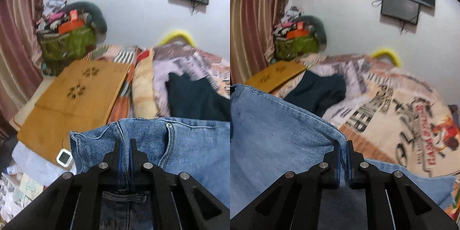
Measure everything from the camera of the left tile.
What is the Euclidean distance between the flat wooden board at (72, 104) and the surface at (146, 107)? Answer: 9.8 inches
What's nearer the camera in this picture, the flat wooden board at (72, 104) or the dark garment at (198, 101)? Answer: the dark garment
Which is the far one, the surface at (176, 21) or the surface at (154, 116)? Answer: the surface at (176, 21)
